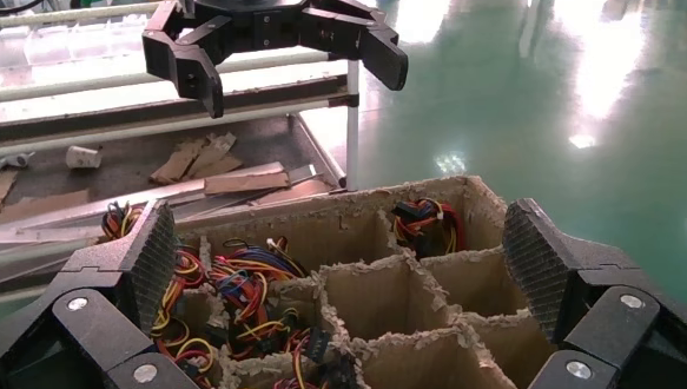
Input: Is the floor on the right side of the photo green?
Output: Yes, the floor on the right is green.
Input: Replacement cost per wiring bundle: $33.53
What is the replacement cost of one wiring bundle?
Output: The replacement cost is $33.53 per wiring bundle.
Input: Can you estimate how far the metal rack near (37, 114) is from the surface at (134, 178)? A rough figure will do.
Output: 535 mm
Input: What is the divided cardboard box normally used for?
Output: Keeping items separated
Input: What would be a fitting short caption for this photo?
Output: Robot grippers over a sectioned parts box
